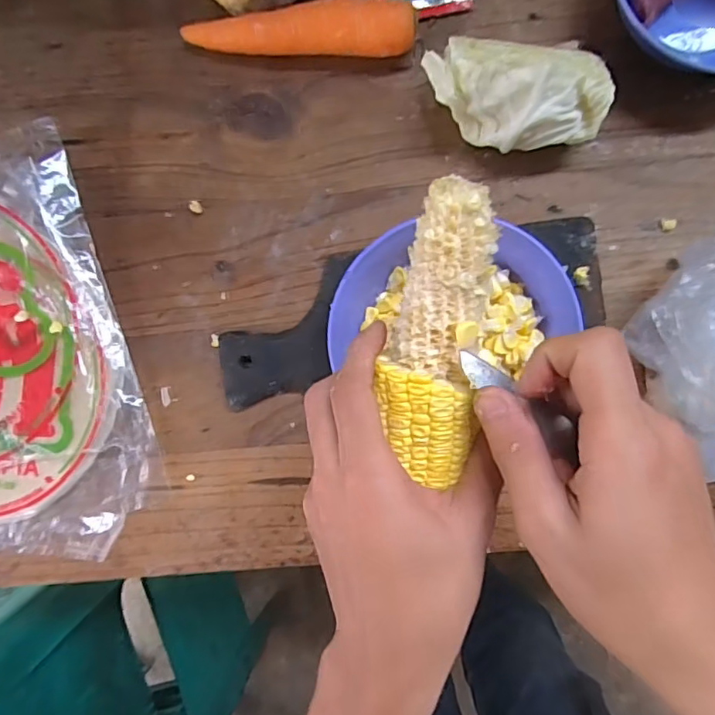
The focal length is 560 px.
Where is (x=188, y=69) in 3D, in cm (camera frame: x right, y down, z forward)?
(-12.5, -21.4, 41.8)

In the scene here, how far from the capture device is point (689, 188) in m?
0.397

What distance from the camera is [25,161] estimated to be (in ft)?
1.308

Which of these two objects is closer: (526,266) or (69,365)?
(526,266)

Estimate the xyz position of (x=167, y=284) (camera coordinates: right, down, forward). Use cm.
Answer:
(-13.7, -5.2, 40.5)

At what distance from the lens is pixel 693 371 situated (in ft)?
0.926

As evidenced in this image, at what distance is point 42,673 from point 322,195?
578mm

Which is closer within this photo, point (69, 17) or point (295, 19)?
point (295, 19)

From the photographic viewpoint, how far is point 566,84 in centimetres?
33.2

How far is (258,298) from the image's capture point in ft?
1.302

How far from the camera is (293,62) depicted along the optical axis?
1.333 ft

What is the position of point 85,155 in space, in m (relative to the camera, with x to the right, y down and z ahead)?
(-0.199, -0.148, 0.412)

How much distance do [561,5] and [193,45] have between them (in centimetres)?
26.4

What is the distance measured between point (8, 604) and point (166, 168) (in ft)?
1.735

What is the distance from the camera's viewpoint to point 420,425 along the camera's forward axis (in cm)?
24.9

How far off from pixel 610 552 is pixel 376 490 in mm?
88

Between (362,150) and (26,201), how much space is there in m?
0.239

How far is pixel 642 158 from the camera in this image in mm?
392

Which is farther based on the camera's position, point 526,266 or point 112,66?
point 112,66

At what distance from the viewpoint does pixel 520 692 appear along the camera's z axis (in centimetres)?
61.0

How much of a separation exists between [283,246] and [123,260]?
0.117 meters
